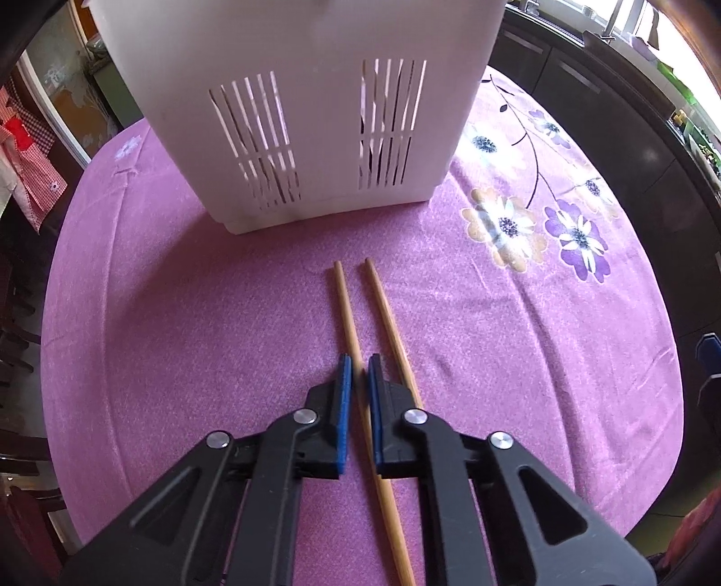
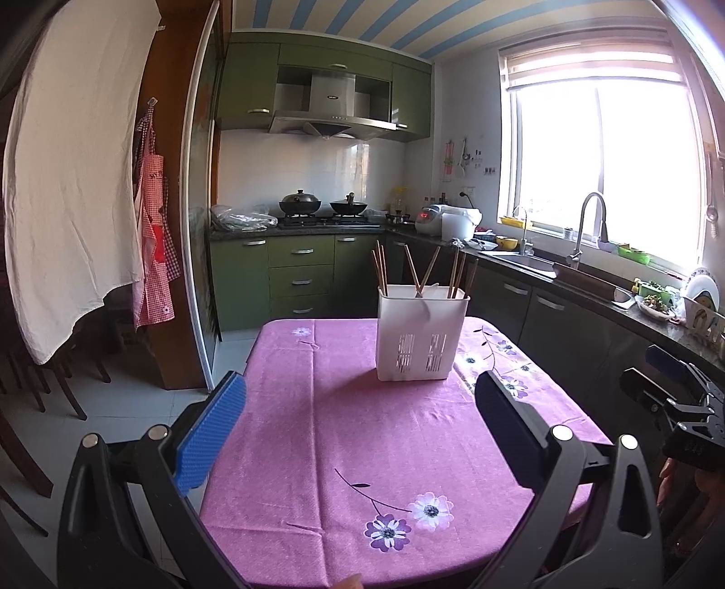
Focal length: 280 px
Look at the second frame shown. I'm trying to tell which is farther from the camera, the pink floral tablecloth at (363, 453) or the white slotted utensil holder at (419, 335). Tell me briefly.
The white slotted utensil holder, by depth.
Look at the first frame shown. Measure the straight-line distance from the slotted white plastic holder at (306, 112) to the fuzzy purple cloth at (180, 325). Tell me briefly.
About 129 mm apart.
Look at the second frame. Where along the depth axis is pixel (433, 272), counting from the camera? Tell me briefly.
1591 mm, roughly.
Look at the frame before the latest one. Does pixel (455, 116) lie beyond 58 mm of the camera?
Yes
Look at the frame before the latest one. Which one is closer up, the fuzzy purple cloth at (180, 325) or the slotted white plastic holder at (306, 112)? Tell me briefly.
The slotted white plastic holder, it seems.
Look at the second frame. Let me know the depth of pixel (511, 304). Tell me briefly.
The depth is 1076 mm.
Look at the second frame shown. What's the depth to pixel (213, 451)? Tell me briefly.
Its depth is about 78 mm.
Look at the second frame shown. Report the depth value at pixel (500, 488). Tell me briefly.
Approximately 252 mm.
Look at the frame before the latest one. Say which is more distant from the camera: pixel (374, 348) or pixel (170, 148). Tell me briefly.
Pixel (374, 348) lies farther out.
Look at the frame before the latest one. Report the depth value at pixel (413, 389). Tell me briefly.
Close to 122 mm.
